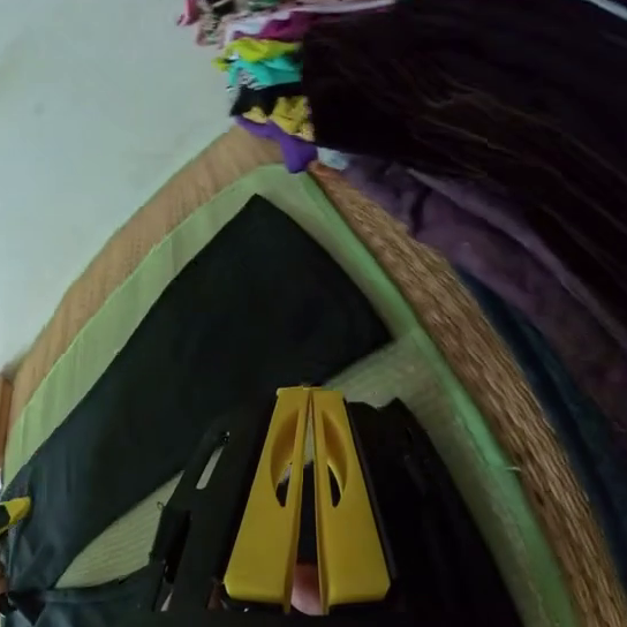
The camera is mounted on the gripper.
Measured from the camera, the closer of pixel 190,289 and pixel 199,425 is pixel 199,425.
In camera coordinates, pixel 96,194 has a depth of 82.0 centimetres.
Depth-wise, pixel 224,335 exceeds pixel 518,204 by 25.4 centimetres.
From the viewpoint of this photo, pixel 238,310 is 40.7 centimetres away.
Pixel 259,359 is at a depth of 34.6 centimetres.
